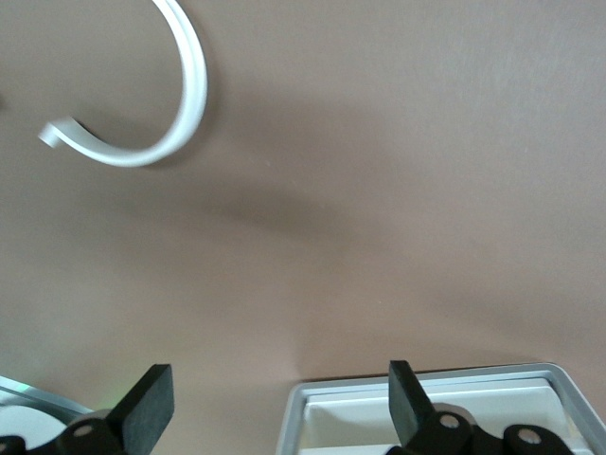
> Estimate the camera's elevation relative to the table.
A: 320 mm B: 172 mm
A
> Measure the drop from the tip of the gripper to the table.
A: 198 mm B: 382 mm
A
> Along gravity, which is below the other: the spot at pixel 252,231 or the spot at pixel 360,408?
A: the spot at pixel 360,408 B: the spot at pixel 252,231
B
